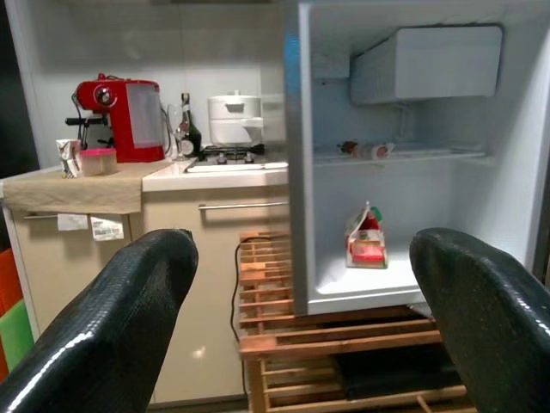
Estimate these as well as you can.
The range from the camera to the pot seen at (234,118) is 114.3 cm.
The distance separating the spot at pixel (239,216) and the bottle seen at (186,129) is roughly 50.0 cm.
Along the camera's viewing axis, the coffee machine seen at (120,116) is 113.2 cm out.
Along the camera's viewing axis, the bottle seen at (186,129) is 125.8 cm out.
Of the two, the spot at pixel (406,396) and the spot at pixel (239,216), the one nearest the camera is the spot at pixel (406,396).
Ranking the spot at pixel (464,331) and the spot at pixel (13,328) by depth, the farther comes out as the spot at pixel (13,328).
